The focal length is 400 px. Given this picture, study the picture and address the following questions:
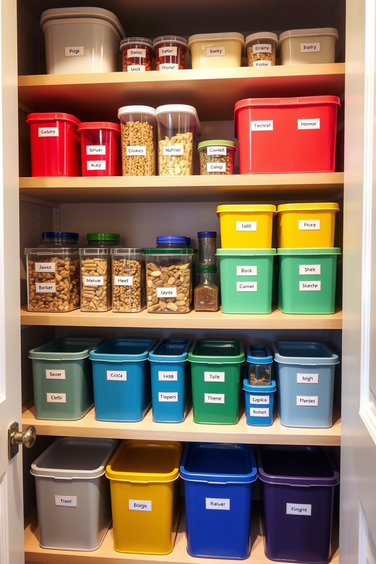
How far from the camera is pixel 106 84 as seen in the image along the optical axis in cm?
139

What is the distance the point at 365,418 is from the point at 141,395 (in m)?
0.88

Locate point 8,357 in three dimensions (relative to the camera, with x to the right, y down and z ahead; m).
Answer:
(-0.42, 0.18, 0.95)

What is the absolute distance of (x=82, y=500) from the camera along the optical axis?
4.78 ft

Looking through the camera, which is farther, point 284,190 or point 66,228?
point 66,228

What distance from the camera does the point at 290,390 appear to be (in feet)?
4.62

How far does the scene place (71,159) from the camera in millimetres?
1472

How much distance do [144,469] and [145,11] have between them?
178 centimetres

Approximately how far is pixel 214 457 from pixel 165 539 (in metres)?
0.35

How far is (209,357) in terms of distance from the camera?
1.41 meters

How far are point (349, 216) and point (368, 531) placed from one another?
2.12 feet

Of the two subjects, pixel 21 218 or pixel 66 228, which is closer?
pixel 21 218

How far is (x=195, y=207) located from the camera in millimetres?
1783

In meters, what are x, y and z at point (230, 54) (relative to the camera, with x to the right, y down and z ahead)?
(0.15, -0.79, 1.40)

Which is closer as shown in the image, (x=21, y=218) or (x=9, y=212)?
(x=9, y=212)

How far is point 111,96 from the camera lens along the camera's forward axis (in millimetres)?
1491

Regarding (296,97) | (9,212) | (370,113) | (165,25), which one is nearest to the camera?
(370,113)

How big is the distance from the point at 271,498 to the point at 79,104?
5.33 ft

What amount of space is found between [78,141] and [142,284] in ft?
1.93

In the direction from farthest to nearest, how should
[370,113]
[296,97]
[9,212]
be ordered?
[296,97]
[9,212]
[370,113]

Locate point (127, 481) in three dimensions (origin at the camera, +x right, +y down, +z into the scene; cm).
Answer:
(-22, 71, 144)

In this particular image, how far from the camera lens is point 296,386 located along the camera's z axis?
1.41 metres

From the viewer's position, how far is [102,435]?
143 centimetres
